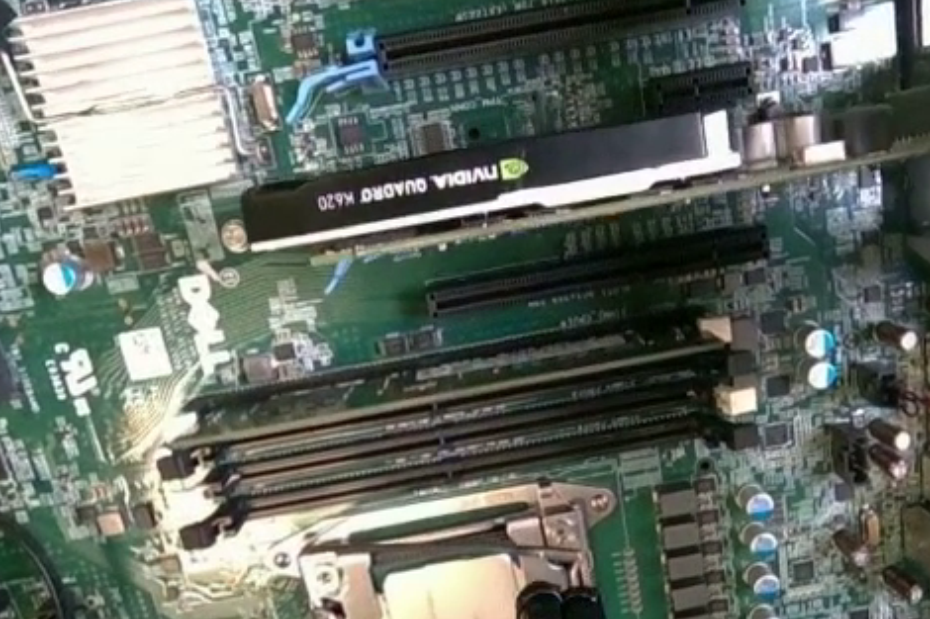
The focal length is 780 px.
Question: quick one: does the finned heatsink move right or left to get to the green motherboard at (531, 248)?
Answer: right

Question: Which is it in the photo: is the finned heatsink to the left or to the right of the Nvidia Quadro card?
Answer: left

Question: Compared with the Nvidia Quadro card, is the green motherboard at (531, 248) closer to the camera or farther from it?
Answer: farther

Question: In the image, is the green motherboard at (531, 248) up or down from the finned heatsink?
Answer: down

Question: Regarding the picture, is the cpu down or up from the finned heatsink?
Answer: down

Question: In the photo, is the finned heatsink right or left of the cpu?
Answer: left

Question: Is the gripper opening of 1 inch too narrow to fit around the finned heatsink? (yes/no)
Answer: yes

